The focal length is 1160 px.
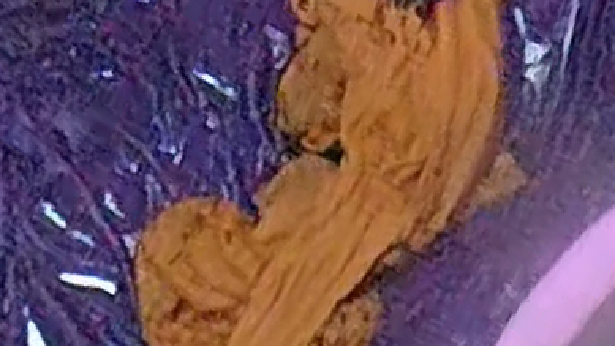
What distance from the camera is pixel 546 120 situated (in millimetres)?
616

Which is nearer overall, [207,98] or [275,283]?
[275,283]

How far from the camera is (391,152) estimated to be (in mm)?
572

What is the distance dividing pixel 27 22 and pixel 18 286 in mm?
143

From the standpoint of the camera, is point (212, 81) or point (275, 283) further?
point (212, 81)

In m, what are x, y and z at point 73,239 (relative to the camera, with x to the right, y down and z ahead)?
(-0.121, 0.034, 0.601)

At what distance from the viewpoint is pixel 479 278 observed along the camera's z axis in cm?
60.2

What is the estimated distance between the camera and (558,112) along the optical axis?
61.7 centimetres

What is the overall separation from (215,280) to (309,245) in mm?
51

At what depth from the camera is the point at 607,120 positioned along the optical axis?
0.620 meters

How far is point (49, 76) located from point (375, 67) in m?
0.177

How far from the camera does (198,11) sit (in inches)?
24.72

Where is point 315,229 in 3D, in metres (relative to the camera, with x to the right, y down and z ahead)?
(0.004, 0.028, 0.569)

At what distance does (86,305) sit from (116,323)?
1.8 centimetres

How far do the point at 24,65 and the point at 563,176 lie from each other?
291 mm

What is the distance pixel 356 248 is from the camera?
1.862ft

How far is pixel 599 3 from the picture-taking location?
2.096 feet

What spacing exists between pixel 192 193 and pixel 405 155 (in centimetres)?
11.7

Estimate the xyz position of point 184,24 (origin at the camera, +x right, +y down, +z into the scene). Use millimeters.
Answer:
(-67, -81, 626)

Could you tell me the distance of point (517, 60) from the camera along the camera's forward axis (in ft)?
2.034
